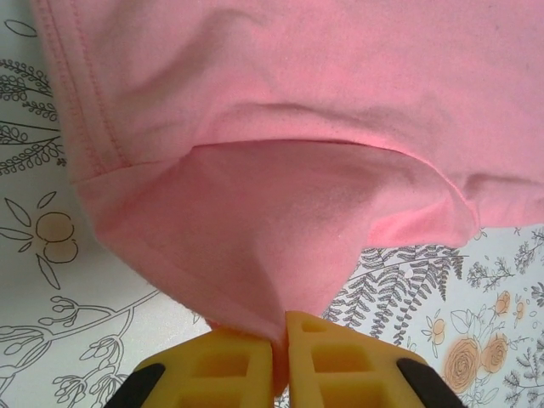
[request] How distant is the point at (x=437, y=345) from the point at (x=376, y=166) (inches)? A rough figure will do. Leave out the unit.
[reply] 5
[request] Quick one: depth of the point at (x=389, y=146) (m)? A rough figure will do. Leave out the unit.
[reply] 0.16
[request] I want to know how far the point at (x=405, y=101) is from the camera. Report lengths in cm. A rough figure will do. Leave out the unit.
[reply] 17
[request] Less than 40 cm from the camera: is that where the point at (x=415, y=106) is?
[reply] Yes.
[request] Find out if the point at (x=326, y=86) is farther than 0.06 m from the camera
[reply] Yes.
